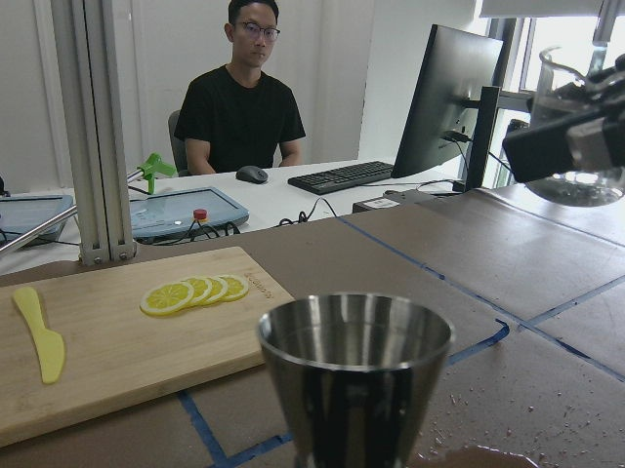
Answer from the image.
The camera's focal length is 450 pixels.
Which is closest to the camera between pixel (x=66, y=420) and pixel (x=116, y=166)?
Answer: pixel (x=66, y=420)
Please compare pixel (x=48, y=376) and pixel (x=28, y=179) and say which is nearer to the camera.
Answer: pixel (x=48, y=376)
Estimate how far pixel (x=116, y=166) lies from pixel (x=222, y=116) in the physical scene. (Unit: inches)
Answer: 47.5 inches
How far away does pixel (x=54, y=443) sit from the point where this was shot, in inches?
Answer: 13.8 inches
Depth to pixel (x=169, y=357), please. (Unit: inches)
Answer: 16.8 inches
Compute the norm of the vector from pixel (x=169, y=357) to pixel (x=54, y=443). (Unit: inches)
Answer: 4.4 inches
